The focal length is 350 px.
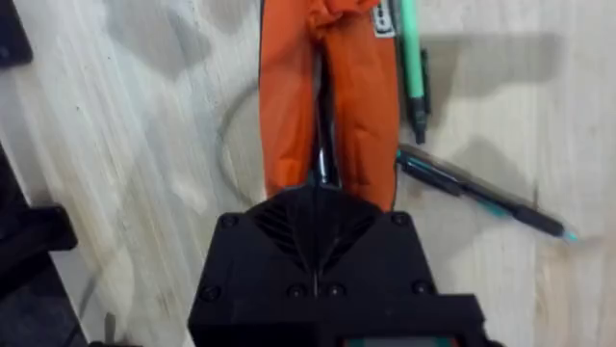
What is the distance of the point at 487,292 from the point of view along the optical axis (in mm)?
286

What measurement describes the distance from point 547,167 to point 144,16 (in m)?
0.313

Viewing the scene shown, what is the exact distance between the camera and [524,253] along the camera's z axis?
0.887 feet

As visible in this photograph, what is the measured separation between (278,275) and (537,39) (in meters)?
0.223

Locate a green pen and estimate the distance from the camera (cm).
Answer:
(412, 58), 23.4 cm

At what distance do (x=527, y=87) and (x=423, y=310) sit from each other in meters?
0.199

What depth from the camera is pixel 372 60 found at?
0.537 feet

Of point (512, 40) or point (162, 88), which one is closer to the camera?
point (512, 40)

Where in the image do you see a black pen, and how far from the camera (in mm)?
[481,197], 257 mm

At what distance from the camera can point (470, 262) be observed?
0.920ft

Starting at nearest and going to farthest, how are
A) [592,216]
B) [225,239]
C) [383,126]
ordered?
[225,239] < [383,126] < [592,216]

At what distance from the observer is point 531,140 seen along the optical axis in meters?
0.244

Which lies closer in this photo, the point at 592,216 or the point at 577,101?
the point at 577,101

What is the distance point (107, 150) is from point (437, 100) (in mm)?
275

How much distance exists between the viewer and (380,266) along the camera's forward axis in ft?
0.409

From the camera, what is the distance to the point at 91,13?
27.0 centimetres

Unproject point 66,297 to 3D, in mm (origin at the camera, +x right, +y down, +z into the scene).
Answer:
(-263, 139, 377)

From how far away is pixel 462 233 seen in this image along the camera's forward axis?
274mm

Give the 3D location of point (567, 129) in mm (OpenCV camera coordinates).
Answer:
(173, -26, 239)
